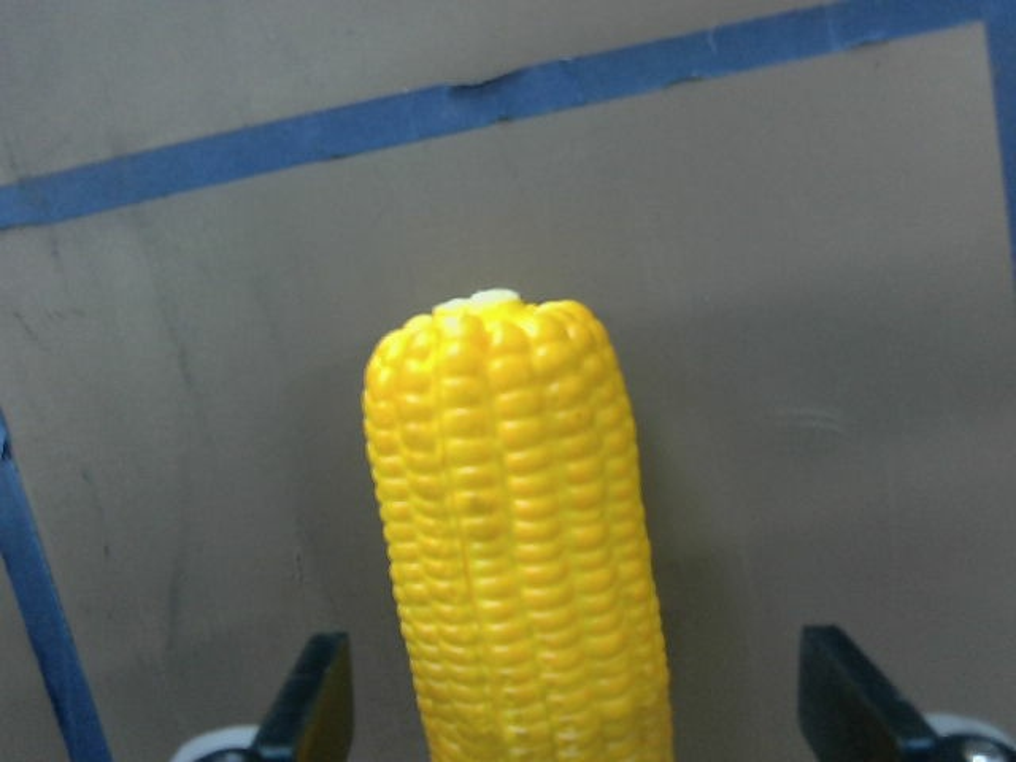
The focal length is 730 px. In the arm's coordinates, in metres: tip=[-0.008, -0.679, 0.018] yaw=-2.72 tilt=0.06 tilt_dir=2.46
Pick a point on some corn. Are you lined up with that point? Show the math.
Corn: at (499, 424)
Where the gripper would land: (569, 647)
Error right in the picture: about -0.014 m
Error up in the picture: about 0.057 m
Picture right, in the arm's axes = (cos(yaw), sin(yaw)) = (cos(-2.72), sin(-2.72)) = (-0.912, -0.409)
Picture up, in the arm's axes = (-sin(yaw), cos(yaw)) = (0.409, -0.912)
Move = error right * picture right + error up * picture up = -0.014 * (-0.912, -0.409) + 0.057 * (0.409, -0.912) = (0.036, -0.046) m
Goal = tip + move = (-0.008, -0.679) + (0.036, -0.046) = (0.028, -0.725) m
Length of the move = sqrt(0.036^2 + (-0.046)^2) = 0.058 m
Lined up (within 0.02 m)? 0.058 >= 0.02, so no
